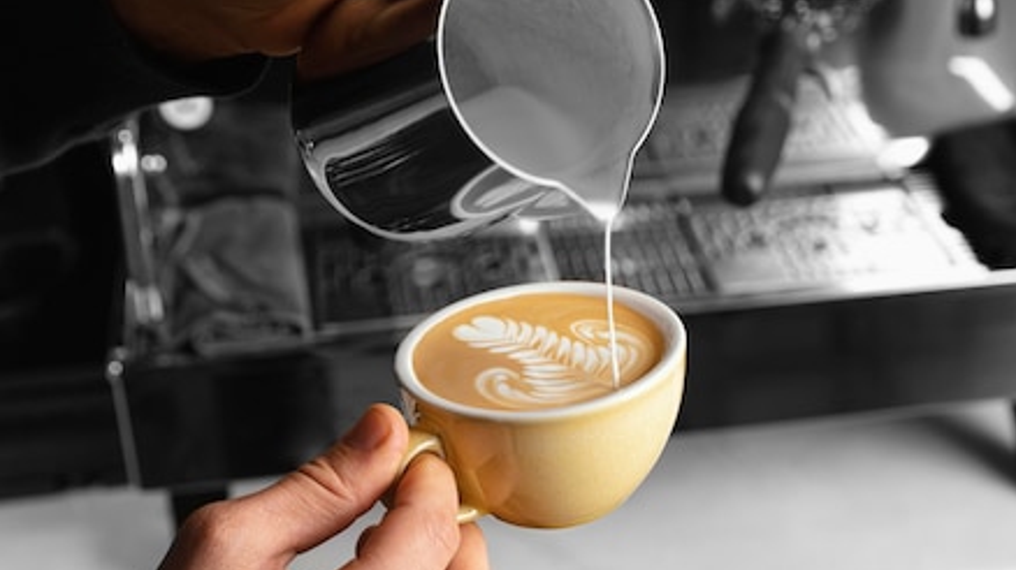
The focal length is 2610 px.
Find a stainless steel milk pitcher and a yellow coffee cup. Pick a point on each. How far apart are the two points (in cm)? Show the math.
Stainless steel milk pitcher: pixel (497, 96), depth: about 87.5 cm
Yellow coffee cup: pixel (543, 397), depth: about 88.5 cm
Difference in the image plane: about 10.2 cm
Depth difference = 88.5 - 87.5 = 1.0 cm
Total distance = sqrt(difference in the image plane^2 + depth difference^2) = sqrt(10.2^2 + 1.0^2) = 10.2 cm
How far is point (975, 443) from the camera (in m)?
1.352
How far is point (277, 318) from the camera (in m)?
1.198
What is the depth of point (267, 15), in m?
0.920
